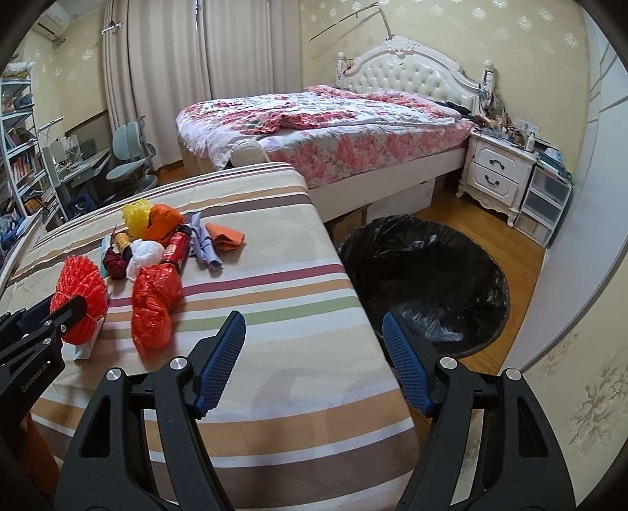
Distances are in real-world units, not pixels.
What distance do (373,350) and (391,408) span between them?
1.85 inches

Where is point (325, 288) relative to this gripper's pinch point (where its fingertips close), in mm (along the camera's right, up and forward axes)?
(8, 7, 79)

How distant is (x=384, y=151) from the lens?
937 millimetres

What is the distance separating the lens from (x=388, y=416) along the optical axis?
4.90 inches

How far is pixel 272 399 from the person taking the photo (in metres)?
0.133

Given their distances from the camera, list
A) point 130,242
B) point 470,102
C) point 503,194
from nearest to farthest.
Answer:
point 130,242 → point 503,194 → point 470,102

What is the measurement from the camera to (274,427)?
11.9 cm

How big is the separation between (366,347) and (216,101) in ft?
7.231

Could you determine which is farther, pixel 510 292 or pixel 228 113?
pixel 228 113

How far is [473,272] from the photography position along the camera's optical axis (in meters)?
0.347

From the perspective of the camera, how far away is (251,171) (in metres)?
0.427

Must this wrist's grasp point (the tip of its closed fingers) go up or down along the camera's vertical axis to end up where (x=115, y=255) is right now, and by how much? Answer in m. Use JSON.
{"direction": "up", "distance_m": 0.034}

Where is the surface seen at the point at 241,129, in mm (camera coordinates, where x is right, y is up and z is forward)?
(-233, 393, 670)

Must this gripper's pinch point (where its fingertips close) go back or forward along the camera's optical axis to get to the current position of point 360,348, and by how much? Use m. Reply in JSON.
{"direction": "forward", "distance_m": 0.036}

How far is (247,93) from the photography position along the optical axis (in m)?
2.397

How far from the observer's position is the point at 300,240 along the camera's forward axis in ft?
0.852

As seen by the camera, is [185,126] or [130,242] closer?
[130,242]

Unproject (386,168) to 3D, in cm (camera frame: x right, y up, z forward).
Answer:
(32.3, 38.4, 100.9)

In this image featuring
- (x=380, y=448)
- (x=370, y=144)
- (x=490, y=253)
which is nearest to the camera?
(x=380, y=448)

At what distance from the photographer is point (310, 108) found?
3.414ft

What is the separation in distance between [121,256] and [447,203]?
183.6 cm

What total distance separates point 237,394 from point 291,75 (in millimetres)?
3466

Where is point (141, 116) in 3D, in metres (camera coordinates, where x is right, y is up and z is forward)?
(-1.824, 1.442, 1.753)

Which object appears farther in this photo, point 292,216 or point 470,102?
point 470,102

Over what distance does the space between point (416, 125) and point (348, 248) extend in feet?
3.283

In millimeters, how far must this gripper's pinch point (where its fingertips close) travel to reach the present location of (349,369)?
54

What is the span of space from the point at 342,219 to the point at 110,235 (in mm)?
907
